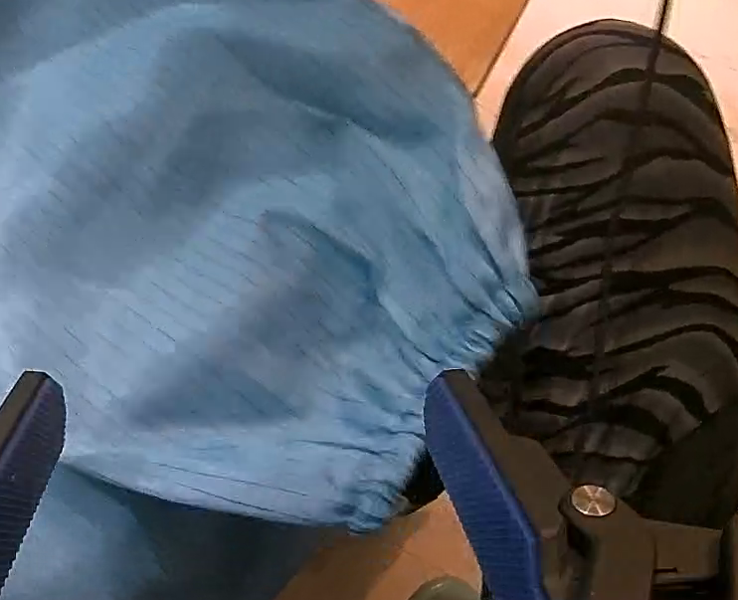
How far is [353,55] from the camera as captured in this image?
18.6 cm

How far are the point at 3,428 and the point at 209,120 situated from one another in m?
0.115

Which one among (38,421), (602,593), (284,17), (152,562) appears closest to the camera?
(602,593)

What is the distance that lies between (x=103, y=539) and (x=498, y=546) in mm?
99

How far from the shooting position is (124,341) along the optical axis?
0.482 ft

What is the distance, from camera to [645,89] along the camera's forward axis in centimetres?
28.6

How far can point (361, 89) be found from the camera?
0.185 meters

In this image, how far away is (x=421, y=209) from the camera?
7.06 inches

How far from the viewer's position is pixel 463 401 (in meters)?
0.109

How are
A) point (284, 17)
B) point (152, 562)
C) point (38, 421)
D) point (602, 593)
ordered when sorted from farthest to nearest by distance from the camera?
point (284, 17)
point (152, 562)
point (38, 421)
point (602, 593)

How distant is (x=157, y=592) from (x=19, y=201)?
0.113m

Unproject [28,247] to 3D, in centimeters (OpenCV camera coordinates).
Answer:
(-9.2, -1.3, 14.8)

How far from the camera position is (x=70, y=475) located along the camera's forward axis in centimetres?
13.6

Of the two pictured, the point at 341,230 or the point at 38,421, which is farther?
the point at 341,230

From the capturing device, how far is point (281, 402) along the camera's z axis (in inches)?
6.02

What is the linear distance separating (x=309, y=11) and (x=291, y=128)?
0.045 meters

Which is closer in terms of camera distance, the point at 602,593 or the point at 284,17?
the point at 602,593

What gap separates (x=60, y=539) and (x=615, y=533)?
12.4cm

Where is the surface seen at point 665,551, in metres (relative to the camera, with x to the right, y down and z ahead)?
(0.046, 0.039, 0.080)

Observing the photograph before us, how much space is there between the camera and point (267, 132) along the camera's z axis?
0.584ft

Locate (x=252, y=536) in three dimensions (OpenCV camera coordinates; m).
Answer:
(-0.028, 0.063, 0.150)

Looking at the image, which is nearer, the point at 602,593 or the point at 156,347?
the point at 602,593

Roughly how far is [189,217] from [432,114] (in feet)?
0.270
